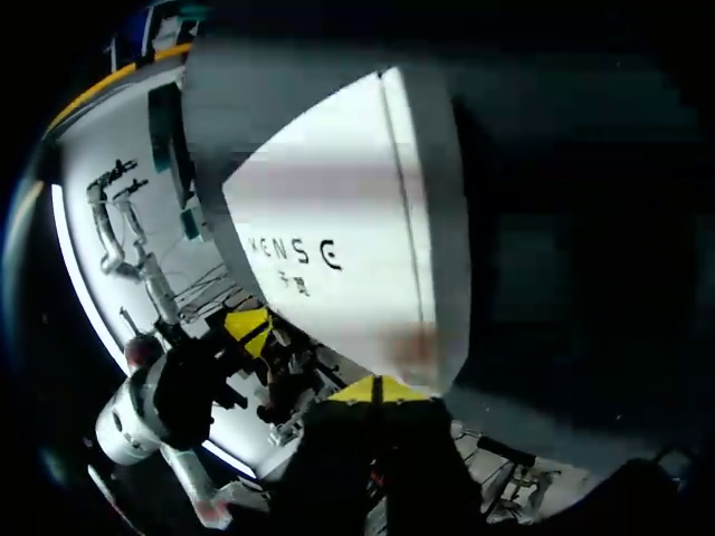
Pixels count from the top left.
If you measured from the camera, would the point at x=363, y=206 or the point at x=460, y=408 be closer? The point at x=363, y=206.
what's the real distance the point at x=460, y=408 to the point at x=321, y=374 Approximately 317.3cm.
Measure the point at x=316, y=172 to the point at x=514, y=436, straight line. Approximately 22.7cm.
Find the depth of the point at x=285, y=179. Approximately 9.5cm.
